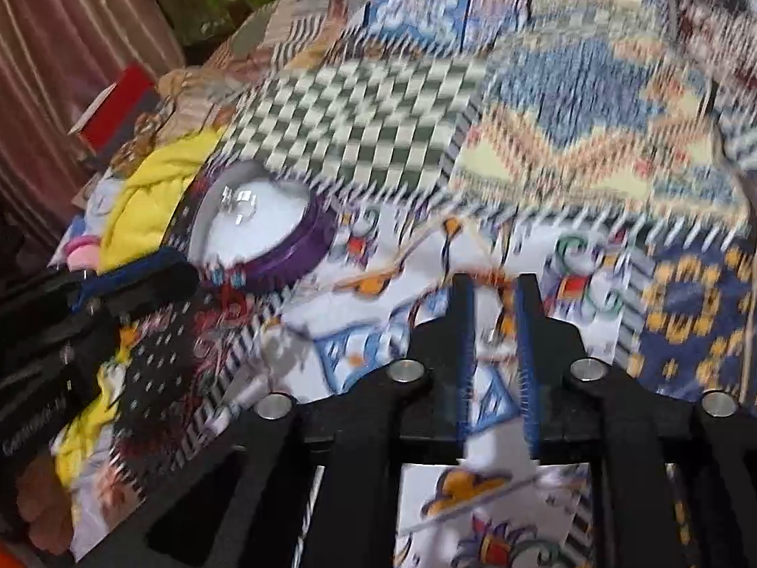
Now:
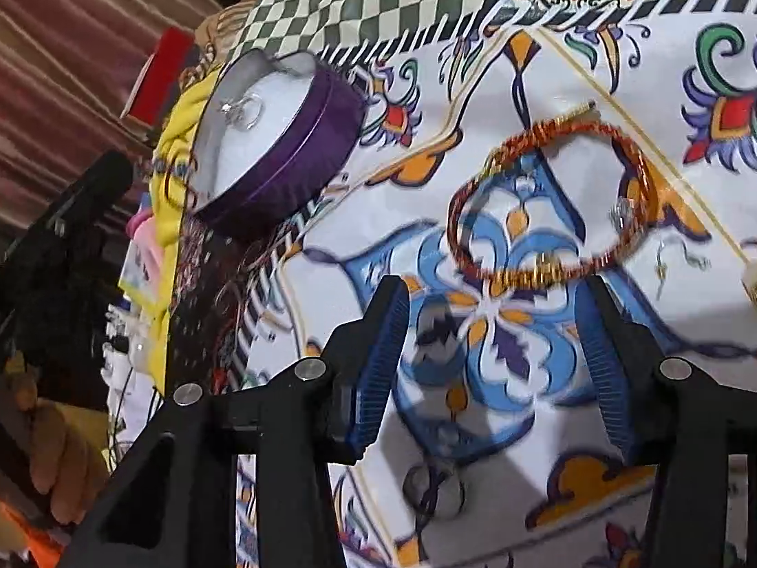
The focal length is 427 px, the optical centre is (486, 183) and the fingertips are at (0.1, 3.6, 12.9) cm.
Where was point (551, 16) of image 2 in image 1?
[473, 210]
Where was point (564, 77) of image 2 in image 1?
[474, 250]
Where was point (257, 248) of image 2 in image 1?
[234, 311]
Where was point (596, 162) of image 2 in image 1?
[485, 303]
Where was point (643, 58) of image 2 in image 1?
[523, 248]
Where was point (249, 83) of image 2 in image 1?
[243, 181]
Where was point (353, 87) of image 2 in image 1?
[326, 214]
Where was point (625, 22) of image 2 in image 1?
[517, 224]
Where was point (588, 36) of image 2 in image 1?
[493, 229]
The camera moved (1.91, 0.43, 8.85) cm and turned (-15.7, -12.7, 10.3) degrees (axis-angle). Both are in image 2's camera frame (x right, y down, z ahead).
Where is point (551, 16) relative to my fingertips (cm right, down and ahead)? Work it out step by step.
Match in image 1: (473, 210)
Lens distortion: too large to triangulate
Depth ~ 13.7 cm
Right of the camera ~ 2.2 cm
Down from the camera ~ -5.7 cm
From the fingertips = (right, down, depth) - fingertips = (2.2, -5.7, 13.7) - (0.1, 3.6, 12.9) = (2.1, -9.3, 0.8) cm
Would the fingertips close on that exact spot? no
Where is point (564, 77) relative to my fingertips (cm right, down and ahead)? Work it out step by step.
Match in image 1: (474, 250)
Lens distortion: too large to triangulate
Depth ~ 12.7 cm
Right of the camera ~ 2.4 cm
Down from the camera ~ -3.3 cm
From the fingertips = (right, down, depth) - fingertips = (2.4, -3.3, 12.7) - (0.1, 3.6, 12.9) = (2.3, -6.9, -0.2) cm
Would the fingertips close on that exact spot? no
